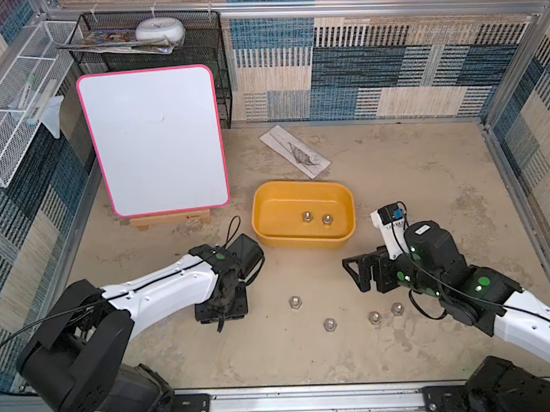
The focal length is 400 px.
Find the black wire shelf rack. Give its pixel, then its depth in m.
(203, 26), 0.926 m
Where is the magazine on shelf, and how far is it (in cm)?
(110, 40), 93.1 cm
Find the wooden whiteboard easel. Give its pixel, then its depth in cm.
(145, 223), 99.1 cm
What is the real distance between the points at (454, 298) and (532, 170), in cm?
66.9
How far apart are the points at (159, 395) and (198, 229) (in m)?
0.419
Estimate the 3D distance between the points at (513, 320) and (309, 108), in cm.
82.2
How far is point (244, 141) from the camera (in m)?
1.205
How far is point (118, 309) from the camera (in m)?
0.464
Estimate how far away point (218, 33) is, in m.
0.979
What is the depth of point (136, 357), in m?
0.822
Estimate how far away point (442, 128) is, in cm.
122.5
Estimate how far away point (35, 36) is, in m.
0.883
